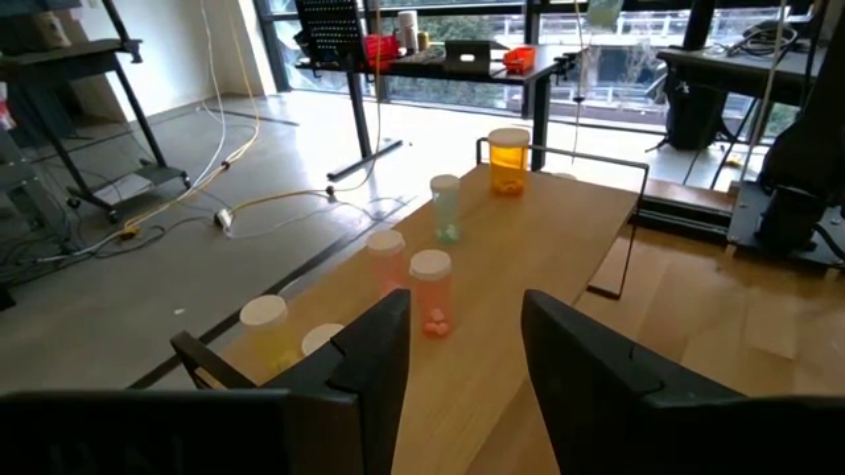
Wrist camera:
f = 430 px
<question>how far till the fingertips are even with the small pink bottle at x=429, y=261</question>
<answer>The approach-axis offset between the TCP and the small pink bottle at x=429, y=261 is 176 mm.</answer>
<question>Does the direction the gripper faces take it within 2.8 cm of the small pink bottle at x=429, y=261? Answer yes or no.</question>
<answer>No</answer>
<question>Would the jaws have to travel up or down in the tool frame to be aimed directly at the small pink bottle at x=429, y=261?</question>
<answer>In gripper coordinates, pointing straight at the small pink bottle at x=429, y=261 requires the gripper to move down.</answer>
